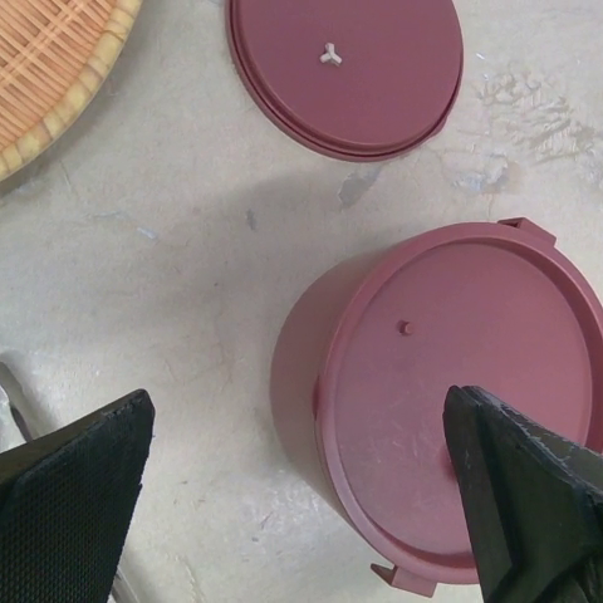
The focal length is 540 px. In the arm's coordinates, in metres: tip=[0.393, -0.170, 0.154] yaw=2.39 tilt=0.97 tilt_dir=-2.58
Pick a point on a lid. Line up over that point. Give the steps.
Lid: pixel (349, 63)
Going straight down, the gripper lands at: (227, 372)
Gap right in the image ≈ 0.060 m
Gap up in the image ≈ 0.170 m
Image right, in the arm's axes = (cos(yaw), sin(yaw)) = (cos(2.39), sin(2.39)) = (-0.731, 0.683)
Image up, in the arm's axes = (-sin(yaw), cos(yaw)) = (-0.683, -0.731)
Move = gap right × image right + gap up × image up = 0.060 × (-0.731, 0.683) + 0.170 × (-0.683, -0.731) = (-0.160, -0.083) m
New position = tip + move = (0.393, -0.170) + (-0.160, -0.083) = (0.233, -0.253) m
Length of the move = √((-0.160)² + (-0.083)²) = 0.180 m
Lined up to begin with (within 0.02 m)? 0.180 ≥ 0.02, so no
